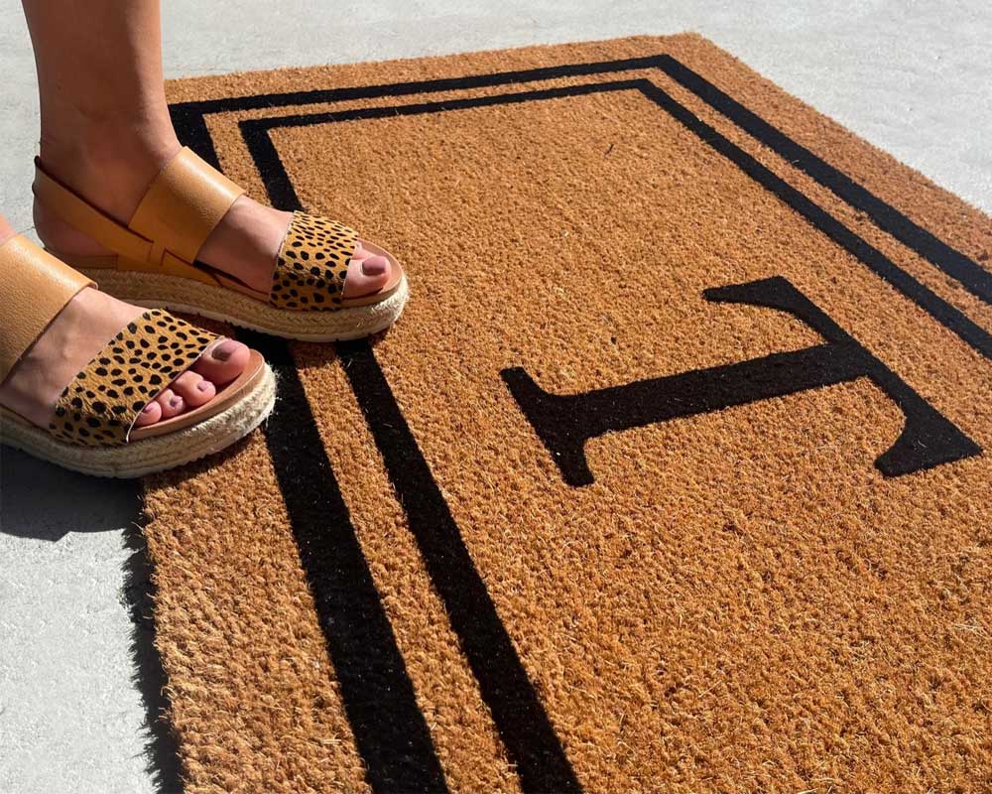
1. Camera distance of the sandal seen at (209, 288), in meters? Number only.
0.819
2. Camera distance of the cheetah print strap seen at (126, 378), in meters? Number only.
0.720
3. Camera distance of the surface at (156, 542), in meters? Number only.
0.701
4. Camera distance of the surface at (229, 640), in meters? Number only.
0.666
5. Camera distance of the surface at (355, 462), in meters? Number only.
0.758
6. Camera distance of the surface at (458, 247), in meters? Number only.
0.927
